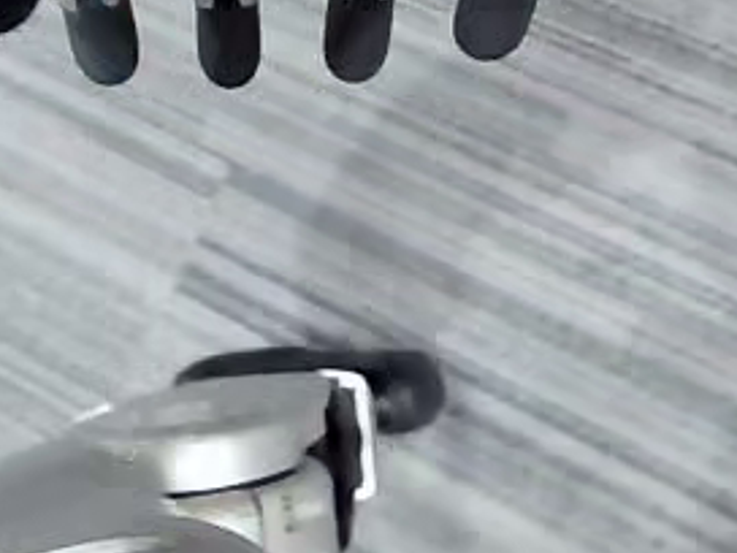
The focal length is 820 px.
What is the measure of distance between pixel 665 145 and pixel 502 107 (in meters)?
0.103

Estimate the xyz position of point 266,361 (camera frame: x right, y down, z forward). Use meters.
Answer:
(-0.071, 0.059, 0.564)

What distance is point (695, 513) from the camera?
557mm

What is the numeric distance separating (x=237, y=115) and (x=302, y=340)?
0.165 meters

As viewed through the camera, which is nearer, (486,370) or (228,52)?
(228,52)

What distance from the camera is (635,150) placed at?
555mm

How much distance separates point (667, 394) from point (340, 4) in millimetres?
440

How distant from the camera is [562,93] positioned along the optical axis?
55.7cm

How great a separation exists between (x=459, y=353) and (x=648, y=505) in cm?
15.0

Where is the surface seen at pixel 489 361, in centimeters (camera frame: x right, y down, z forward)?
(7.7, 5.6, 55.9)

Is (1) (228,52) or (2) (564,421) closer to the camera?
(1) (228,52)

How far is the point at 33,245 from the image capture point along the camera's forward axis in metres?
0.575

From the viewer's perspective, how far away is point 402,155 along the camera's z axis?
0.562 metres

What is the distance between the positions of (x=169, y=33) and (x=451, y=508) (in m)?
0.383

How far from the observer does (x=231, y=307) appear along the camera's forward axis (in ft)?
1.858

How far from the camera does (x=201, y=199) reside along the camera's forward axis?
569 millimetres

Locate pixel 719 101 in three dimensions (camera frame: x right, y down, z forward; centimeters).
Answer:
(21.7, -11.1, 55.3)

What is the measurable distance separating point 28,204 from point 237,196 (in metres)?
0.159

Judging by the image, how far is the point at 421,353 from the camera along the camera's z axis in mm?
560

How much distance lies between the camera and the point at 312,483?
0.292 meters
